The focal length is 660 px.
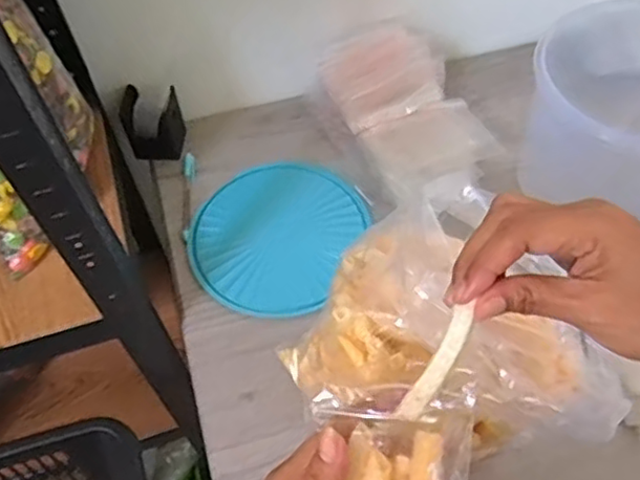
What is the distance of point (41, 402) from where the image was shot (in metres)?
0.951

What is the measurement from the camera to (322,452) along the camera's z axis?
0.323 metres

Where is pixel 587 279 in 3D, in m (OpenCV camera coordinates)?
(0.128, 0.019, 0.317)

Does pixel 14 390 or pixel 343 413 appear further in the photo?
pixel 14 390

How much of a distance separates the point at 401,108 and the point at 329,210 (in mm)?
157

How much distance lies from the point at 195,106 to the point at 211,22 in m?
0.126

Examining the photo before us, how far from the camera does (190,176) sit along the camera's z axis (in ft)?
2.689

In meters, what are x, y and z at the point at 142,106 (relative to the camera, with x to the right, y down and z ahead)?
(-0.212, -0.160, 0.789)

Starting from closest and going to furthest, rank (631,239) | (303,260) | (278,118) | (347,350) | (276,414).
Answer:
(631,239) < (347,350) < (276,414) < (303,260) < (278,118)

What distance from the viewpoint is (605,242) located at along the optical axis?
1.007 ft

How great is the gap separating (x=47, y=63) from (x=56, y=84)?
0.020m

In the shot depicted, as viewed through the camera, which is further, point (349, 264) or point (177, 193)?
point (177, 193)

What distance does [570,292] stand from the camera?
318mm

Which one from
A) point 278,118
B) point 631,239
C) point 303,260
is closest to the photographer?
point 631,239

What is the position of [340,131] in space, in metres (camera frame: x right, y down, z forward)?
(0.025, -0.135, 0.819)

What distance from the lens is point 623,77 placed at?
908 millimetres

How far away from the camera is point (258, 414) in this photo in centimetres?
67.5

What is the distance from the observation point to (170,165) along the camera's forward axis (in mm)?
846

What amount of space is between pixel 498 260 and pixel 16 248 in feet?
1.648

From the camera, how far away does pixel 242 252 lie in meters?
0.771

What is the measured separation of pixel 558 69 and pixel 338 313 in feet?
1.907

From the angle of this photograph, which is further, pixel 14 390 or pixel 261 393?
pixel 14 390

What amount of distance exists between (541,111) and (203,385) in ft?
1.479
